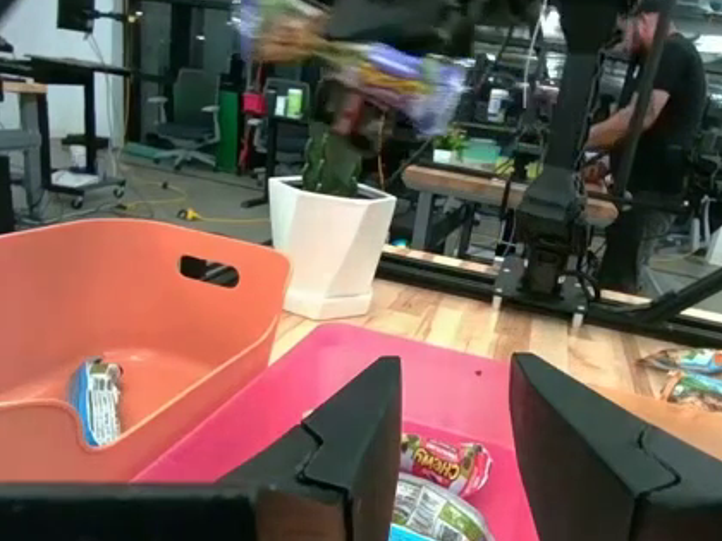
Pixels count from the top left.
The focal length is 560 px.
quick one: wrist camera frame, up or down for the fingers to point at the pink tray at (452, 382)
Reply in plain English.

To point right at the pink tray at (452, 382), the image-frame shift for the gripper is down.

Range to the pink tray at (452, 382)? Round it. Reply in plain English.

The camera's distance to the pink tray at (452, 382) comes out to 46 centimetres.

